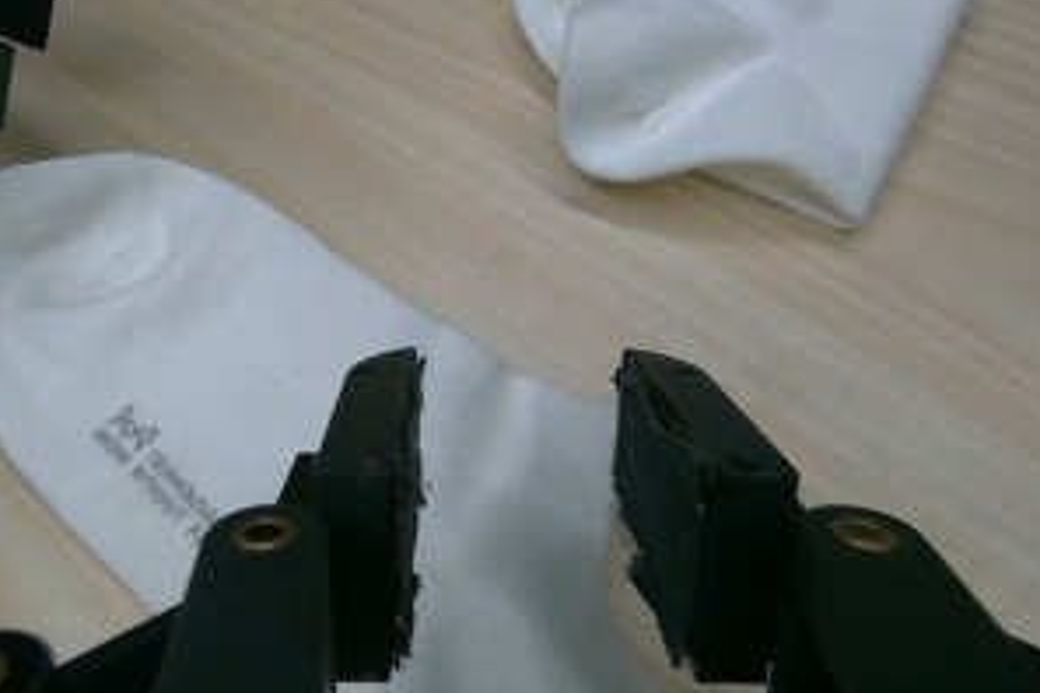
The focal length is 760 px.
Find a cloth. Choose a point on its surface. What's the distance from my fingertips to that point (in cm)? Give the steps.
Where the fingertips would meet: at (514, 407), depth: about 11.2 cm
Cloth: at (740, 57), depth: about 17.0 cm
Ahead = object depth - fingertip depth = 17.0 - 11.2 = 5.8 cm
Right of the fingertips: about 5.6 cm
Down from the fingertips: about -7.5 cm
Distance = sqrt(ahead^2 + right^2 + down^2) = sqrt(5.8^2 + 5.6^2 + (-7.5)^2) = 11.0 cm
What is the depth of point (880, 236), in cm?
16.2
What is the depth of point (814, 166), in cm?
15.6
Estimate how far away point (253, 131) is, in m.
0.203
